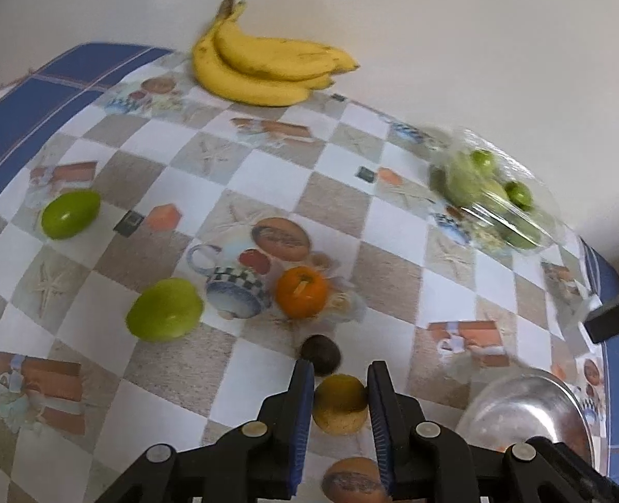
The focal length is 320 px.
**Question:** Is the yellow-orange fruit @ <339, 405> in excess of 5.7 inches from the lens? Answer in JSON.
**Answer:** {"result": false}

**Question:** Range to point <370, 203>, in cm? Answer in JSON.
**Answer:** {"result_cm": 31.9}

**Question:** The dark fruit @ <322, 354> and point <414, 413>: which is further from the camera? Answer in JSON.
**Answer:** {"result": "dark fruit @ <322, 354>"}

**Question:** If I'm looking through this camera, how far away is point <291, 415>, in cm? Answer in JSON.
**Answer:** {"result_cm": 7.8}

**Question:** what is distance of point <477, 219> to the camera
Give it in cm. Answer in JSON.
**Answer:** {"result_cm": 35.7}

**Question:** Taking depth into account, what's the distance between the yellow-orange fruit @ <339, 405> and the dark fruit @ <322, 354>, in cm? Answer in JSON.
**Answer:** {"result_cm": 9.1}

